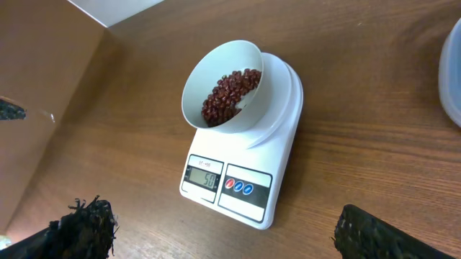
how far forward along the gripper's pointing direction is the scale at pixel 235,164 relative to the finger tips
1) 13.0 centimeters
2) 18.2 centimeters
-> 2) 18.2 centimeters
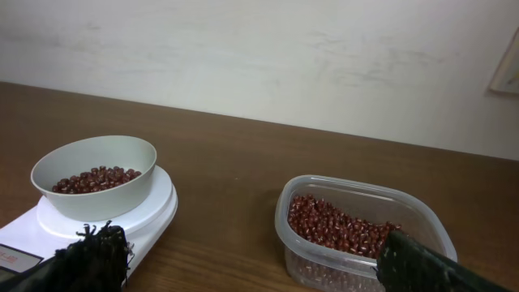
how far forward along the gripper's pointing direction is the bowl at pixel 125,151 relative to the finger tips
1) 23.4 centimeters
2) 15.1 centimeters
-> 1) 23.4 centimeters
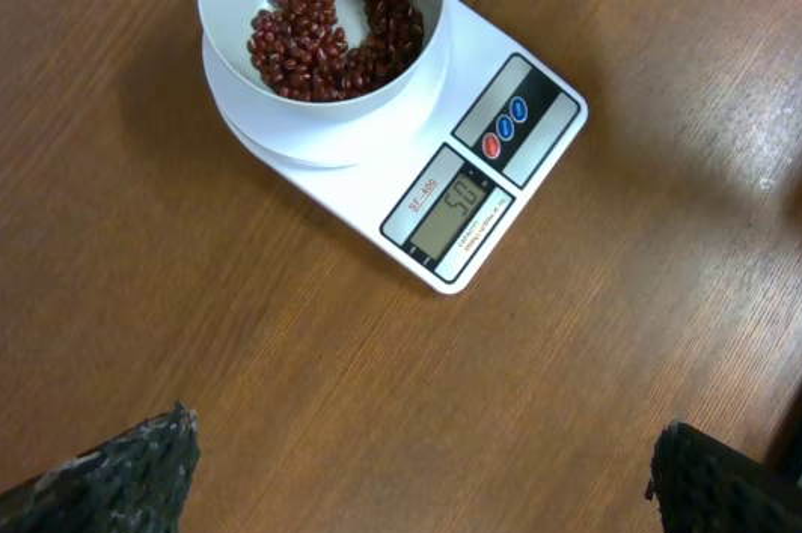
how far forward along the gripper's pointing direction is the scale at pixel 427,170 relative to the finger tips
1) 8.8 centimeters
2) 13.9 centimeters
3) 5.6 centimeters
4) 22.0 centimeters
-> 4) 22.0 centimeters
